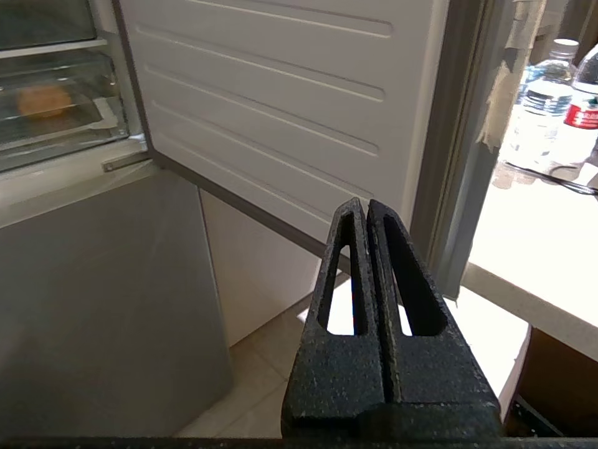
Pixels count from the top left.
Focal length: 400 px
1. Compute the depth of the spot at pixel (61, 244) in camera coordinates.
70.0 centimetres.
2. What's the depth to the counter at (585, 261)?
Roughly 44.7 centimetres.
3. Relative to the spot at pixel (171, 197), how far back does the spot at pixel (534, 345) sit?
It's 17.6 centimetres farther away.
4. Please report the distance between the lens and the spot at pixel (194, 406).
Approximately 112.0 centimetres.
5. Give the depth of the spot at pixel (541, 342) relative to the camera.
Roughly 96.3 centimetres from the viewpoint.
